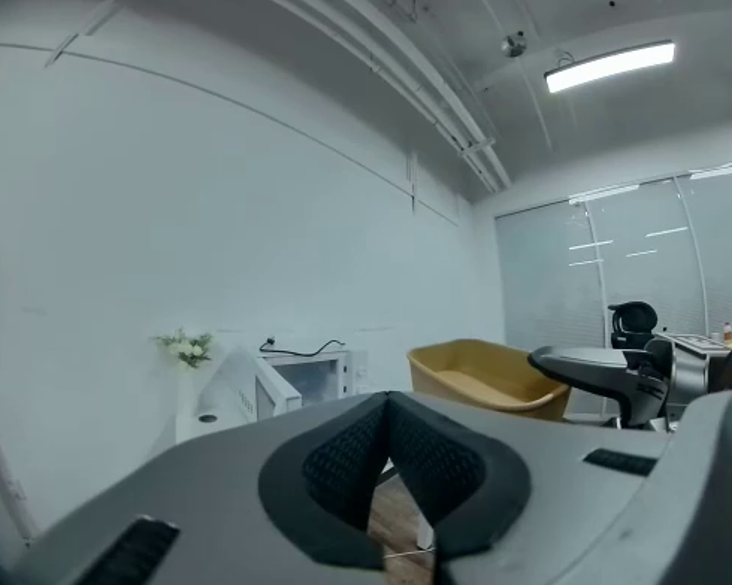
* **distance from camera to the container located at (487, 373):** 0.25 metres
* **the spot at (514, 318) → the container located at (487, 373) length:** 2.73 metres
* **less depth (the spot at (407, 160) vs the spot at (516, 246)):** the spot at (407, 160)
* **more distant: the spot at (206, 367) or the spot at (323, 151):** the spot at (323, 151)
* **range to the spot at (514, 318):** 2.41 metres
